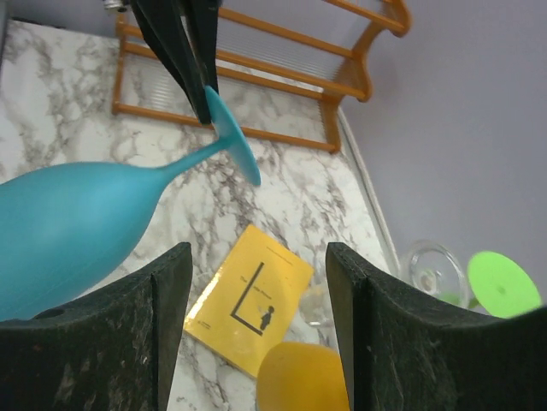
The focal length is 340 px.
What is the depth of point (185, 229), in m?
0.58
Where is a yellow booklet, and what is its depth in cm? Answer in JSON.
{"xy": [242, 314], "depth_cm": 53.1}
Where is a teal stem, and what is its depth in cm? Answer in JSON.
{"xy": [177, 167], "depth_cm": 22.0}
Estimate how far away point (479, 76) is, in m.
0.59
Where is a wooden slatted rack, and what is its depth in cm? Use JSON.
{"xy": [352, 81], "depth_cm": 74.9}
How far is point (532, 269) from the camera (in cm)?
51.5
